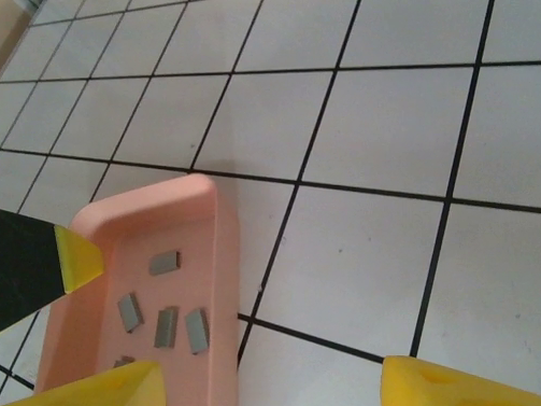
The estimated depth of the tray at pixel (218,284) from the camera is 10.1 inches.
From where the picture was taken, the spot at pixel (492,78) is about 10.9 inches away.
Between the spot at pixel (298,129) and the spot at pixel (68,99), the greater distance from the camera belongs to the spot at pixel (68,99).
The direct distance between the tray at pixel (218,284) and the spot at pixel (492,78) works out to 8.6 inches.
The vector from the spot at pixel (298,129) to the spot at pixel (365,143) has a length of 2.2 inches.
